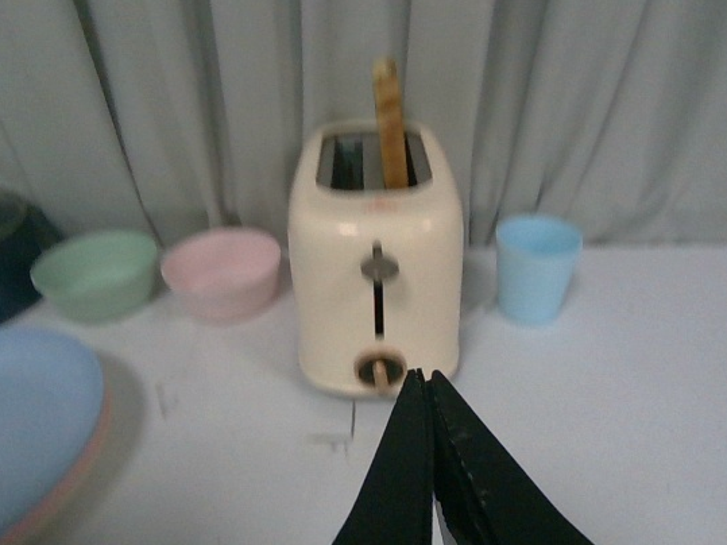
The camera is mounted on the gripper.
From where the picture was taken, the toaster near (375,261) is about 35.0 centimeters away.
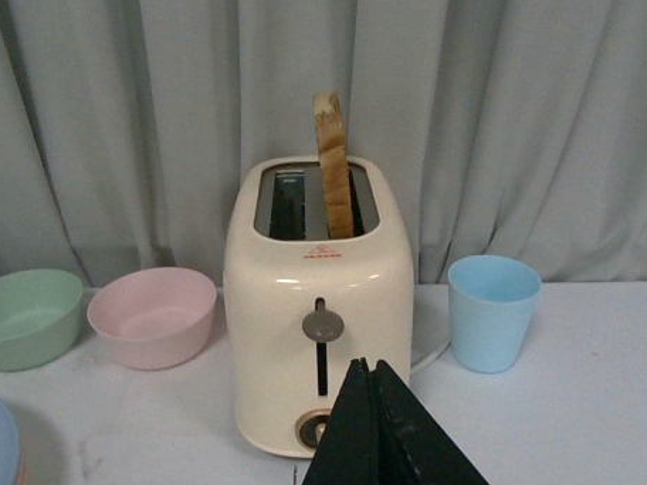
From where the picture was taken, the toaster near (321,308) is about 34.5 centimeters away.
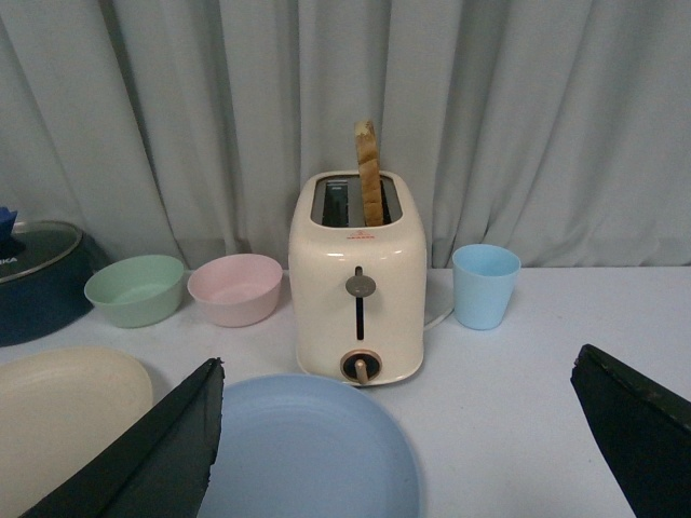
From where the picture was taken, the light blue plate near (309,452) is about 37.3 centimeters away.
